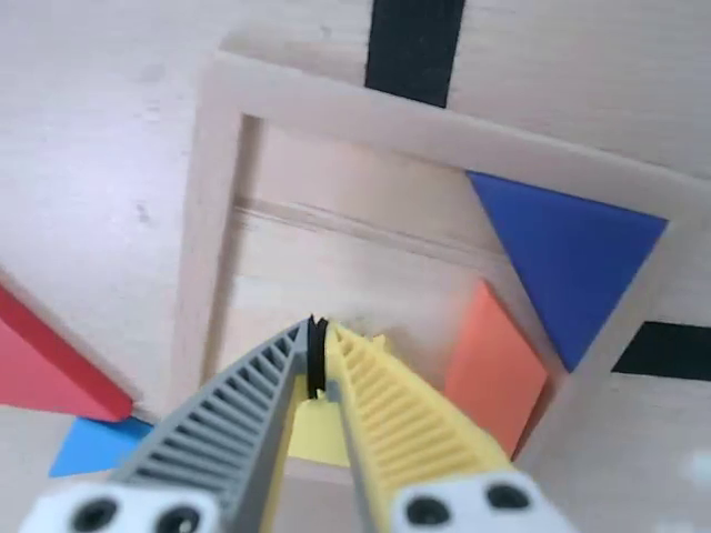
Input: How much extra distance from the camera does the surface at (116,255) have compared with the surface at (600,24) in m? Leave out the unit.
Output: 0.034
